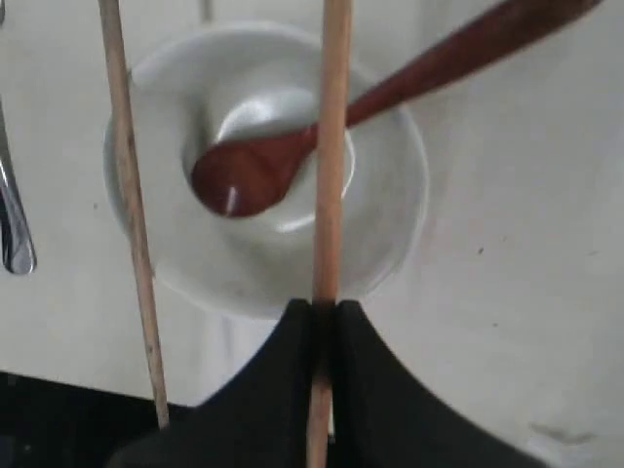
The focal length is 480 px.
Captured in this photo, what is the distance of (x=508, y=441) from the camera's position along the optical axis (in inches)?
10.91

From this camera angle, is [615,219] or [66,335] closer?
[615,219]

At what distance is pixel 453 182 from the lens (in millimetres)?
228

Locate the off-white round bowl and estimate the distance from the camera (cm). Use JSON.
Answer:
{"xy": [385, 249], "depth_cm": 19.6}

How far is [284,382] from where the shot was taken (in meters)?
0.078

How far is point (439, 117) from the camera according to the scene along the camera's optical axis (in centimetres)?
21.8

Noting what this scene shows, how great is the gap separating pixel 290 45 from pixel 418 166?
2.75 inches

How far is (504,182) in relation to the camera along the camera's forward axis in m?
0.224

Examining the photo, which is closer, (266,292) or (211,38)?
(211,38)

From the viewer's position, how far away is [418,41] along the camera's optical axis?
0.208 m

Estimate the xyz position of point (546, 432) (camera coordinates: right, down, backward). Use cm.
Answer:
(13.1, 12.1, -27.0)

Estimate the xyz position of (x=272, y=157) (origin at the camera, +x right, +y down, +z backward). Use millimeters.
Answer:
(-17, -25, -211)

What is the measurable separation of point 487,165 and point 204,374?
204mm

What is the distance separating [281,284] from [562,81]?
0.151 m

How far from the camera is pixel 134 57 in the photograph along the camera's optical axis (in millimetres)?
230

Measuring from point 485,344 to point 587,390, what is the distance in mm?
59

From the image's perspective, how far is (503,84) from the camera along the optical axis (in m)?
0.209

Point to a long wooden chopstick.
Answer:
(331,145)

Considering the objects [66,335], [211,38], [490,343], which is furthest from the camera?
[66,335]
